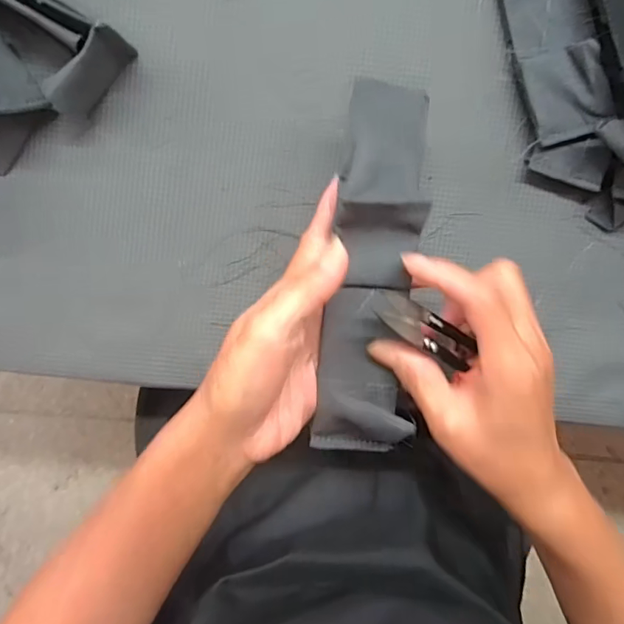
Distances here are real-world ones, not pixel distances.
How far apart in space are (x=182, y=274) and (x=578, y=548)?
26.9 centimetres

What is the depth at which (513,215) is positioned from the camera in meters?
0.316

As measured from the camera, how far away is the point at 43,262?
0.316 metres

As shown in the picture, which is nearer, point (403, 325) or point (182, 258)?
point (403, 325)

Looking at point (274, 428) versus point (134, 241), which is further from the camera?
point (134, 241)

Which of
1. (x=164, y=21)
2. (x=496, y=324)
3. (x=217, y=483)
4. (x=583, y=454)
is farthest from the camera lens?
(x=583, y=454)

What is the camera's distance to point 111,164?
11.98 inches

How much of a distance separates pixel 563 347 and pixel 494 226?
0.099 meters

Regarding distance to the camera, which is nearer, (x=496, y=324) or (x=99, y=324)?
(x=496, y=324)

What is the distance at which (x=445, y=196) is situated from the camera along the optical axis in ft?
1.030

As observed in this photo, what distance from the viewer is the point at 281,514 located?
1.113ft

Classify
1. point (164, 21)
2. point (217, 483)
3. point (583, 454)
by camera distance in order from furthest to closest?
1. point (583, 454)
2. point (164, 21)
3. point (217, 483)

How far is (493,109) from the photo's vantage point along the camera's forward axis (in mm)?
307

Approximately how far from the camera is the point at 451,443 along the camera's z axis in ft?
0.773

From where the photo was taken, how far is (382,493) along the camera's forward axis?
13.00 inches

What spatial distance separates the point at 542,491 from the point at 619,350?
5.92 inches

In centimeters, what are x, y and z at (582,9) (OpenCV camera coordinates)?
(15.6, -17.5, 28.0)

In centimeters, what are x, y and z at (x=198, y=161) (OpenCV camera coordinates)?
(-7.2, -9.5, 30.6)

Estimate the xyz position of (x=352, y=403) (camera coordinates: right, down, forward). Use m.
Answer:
(0.020, 0.045, 0.238)

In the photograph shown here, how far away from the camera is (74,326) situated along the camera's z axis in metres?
0.321

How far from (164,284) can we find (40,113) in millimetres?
124

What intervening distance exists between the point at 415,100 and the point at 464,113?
0.066 metres

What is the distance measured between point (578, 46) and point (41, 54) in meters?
0.320
